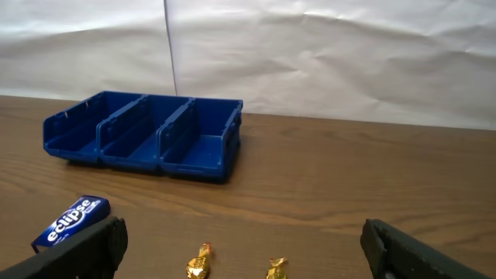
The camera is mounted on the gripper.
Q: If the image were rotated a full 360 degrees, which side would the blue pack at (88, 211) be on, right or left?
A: left
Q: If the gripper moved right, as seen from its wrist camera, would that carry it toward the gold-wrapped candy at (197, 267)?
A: no
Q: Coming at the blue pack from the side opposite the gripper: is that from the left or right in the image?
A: left
